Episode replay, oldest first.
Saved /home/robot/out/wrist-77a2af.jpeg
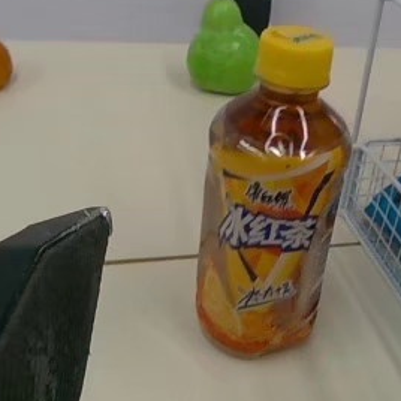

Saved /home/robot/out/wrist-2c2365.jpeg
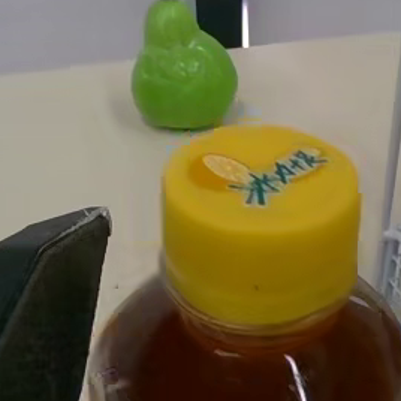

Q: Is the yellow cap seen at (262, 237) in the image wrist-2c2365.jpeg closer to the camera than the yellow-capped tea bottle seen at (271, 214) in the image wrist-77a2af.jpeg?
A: yes
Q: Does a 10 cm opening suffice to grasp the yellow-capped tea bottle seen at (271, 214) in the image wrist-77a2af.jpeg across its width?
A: yes
